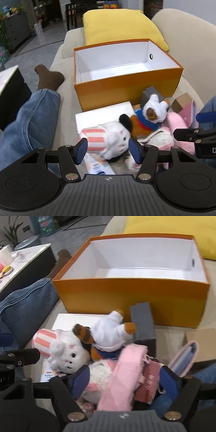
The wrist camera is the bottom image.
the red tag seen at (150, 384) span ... 5.2 centimeters
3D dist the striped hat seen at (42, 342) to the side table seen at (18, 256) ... 100.8 centimeters
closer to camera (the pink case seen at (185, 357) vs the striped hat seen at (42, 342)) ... the pink case
